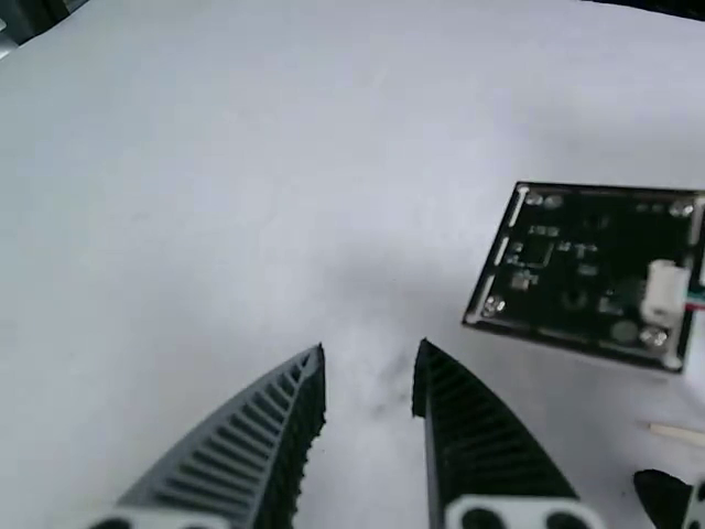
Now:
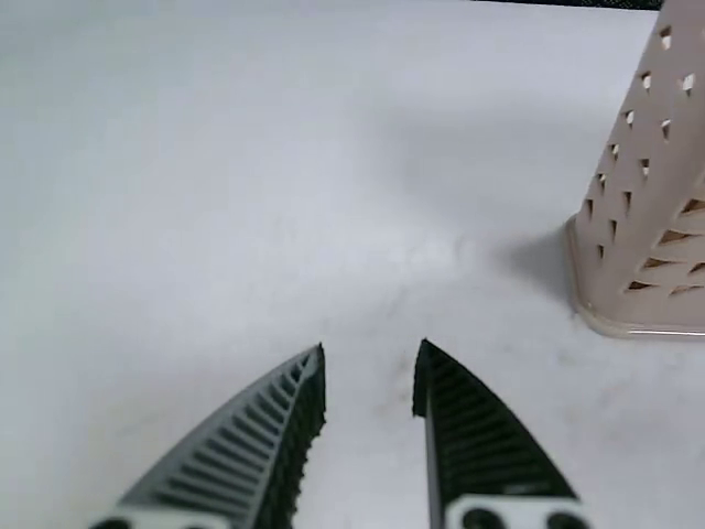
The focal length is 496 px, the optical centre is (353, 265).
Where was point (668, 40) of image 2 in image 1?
out of view
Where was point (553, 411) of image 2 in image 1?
[691, 467]
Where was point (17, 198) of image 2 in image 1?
[172, 140]
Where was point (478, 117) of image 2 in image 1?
[645, 136]
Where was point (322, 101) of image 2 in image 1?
[475, 93]
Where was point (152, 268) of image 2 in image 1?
[290, 231]
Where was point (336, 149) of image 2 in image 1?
[485, 144]
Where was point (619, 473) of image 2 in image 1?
out of view
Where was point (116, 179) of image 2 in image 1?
[265, 138]
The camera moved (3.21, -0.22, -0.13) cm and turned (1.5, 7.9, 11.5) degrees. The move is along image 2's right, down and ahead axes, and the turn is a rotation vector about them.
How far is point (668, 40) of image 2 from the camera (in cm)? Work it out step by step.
Match in image 1: out of view, so can't triangulate
Depth by eye ≈ 15.9 cm
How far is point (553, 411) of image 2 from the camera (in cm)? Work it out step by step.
Match in image 1: (691, 467)
Lens distortion: small
Corrected for the turn = (691, 467) rotated by (-1.5, -7.9, -11.5) degrees = (633, 405)
Disparity in x = 633 - 553 = 80 px
Pixels from centre = 633 - 353 = 280 px
Depth = (focal length · move right - pixels from centre · move ahead) / disparity = (496 · 3.21 - 280 · (-0.13)) / 80 = (1592.16 - (-36.4)) / 80 = 1628.56 / 80 = 20.4 cm
